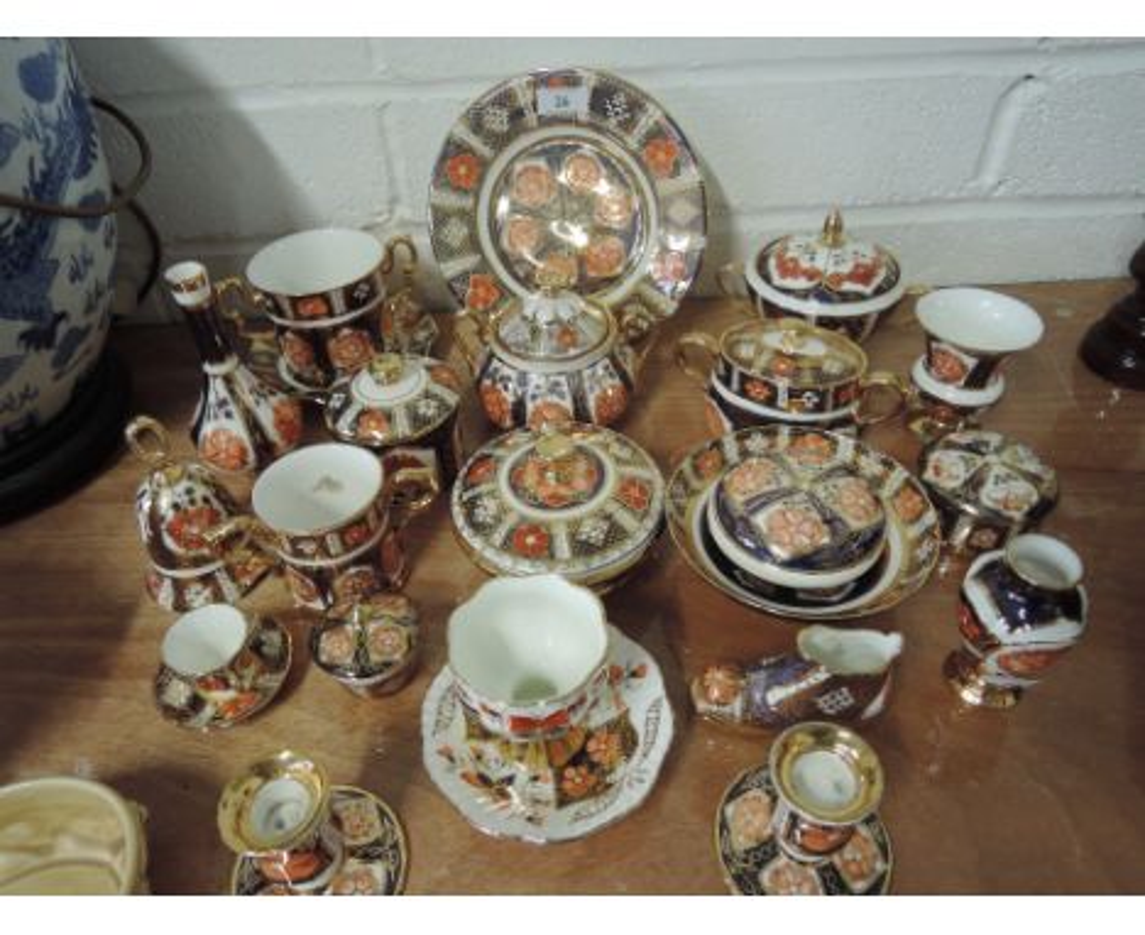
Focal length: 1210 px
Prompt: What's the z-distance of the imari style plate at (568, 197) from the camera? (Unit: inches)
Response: 29.8 inches

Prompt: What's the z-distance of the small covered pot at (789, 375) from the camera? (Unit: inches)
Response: 26.5 inches

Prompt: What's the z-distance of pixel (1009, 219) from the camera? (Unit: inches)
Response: 32.2 inches

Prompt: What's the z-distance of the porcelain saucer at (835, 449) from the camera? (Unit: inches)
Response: 26.0 inches

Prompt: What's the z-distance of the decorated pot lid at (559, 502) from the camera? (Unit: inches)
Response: 24.8 inches

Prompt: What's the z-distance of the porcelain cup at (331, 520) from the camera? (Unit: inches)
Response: 25.9 inches

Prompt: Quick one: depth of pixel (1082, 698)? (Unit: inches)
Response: 23.3 inches

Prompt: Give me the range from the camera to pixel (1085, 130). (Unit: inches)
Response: 30.4 inches

